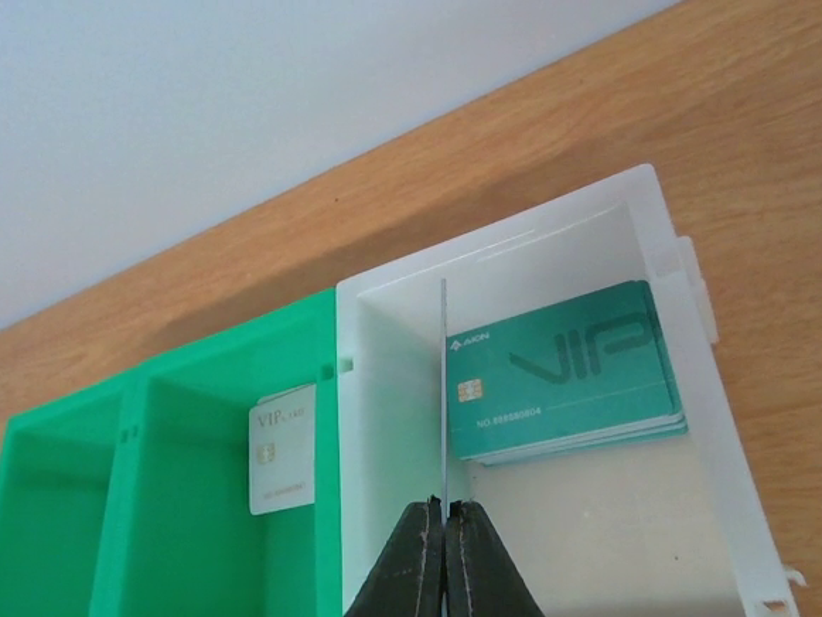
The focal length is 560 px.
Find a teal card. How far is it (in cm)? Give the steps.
Position in the image: (572, 374)
Edge pixels: (544, 307), (570, 448)
Size in pixels = √((570 - 544)² + (448 - 307)²) = 143 px
Physical size ≈ 5.6 cm
Distance from the camera = focal length · physical size / size in pixels = 560 · 5.6 / 143 = 21.9 cm
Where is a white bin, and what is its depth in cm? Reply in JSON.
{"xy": [640, 544], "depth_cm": 20.3}
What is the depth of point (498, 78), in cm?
31.5
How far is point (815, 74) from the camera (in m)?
0.229
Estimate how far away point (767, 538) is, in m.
0.123
